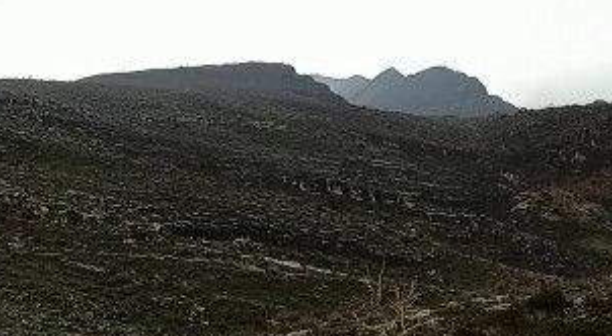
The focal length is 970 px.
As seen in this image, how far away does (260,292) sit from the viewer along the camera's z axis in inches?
2839

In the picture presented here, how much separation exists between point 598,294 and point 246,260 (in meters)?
30.9

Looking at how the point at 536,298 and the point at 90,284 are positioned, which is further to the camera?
the point at 90,284

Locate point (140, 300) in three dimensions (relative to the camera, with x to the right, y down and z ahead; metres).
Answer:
(-11.41, 9.18, 65.88)

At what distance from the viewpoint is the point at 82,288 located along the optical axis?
65896 mm

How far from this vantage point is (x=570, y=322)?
176 ft

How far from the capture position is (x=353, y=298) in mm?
72739

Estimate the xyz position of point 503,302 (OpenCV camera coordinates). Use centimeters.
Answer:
(1171, 809, 5917)

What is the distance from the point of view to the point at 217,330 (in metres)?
62.7

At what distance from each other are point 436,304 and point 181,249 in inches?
896

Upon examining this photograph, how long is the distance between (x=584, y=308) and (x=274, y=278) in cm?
2686

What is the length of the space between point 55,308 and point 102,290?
15.6 feet

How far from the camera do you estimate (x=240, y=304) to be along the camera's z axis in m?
68.4

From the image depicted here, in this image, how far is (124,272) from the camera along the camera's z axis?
70.1 metres

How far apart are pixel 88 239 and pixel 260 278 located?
14.3m

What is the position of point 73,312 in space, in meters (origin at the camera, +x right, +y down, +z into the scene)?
(-15.19, 9.49, 61.94)

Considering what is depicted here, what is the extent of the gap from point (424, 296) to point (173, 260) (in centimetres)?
1966

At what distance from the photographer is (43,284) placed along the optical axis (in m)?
65.1

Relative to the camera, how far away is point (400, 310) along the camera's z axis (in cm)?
2315

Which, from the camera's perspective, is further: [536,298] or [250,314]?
[250,314]

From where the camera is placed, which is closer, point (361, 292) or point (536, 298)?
point (536, 298)
